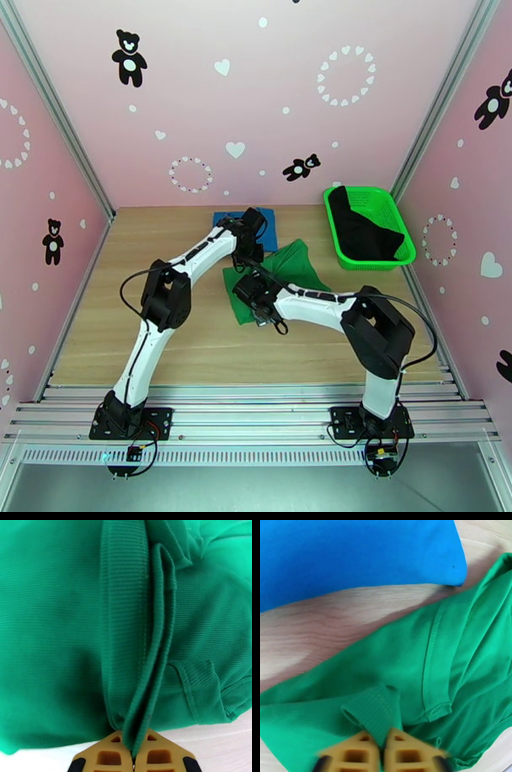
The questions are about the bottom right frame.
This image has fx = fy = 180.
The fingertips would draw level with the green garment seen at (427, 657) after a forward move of 4.9 cm.
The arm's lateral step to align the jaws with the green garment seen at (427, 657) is 3.2 cm to the right.
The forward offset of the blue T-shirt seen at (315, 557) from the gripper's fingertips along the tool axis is 4.7 cm.
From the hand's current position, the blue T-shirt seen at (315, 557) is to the left.
